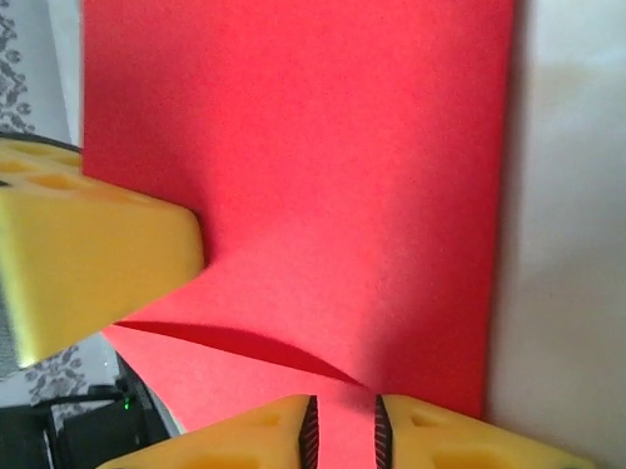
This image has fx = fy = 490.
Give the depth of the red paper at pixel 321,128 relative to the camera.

9 centimetres

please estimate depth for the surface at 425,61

7 centimetres

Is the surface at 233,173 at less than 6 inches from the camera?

yes

